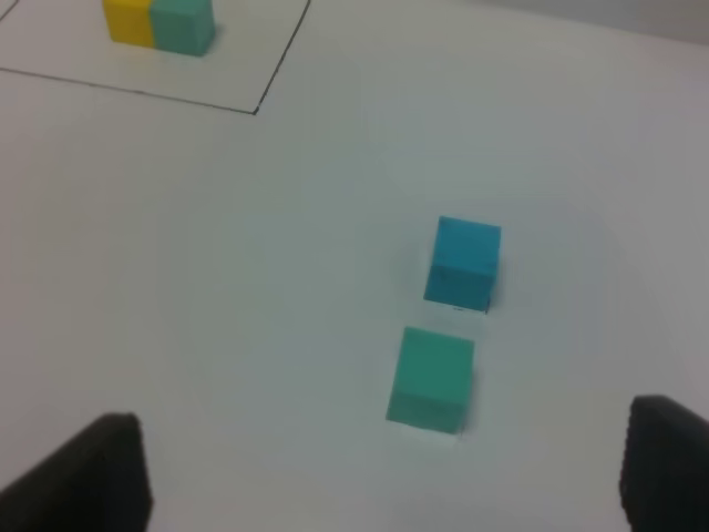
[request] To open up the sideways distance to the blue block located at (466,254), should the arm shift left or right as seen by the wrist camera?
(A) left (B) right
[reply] A
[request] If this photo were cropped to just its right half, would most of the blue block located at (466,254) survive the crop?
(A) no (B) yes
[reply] B
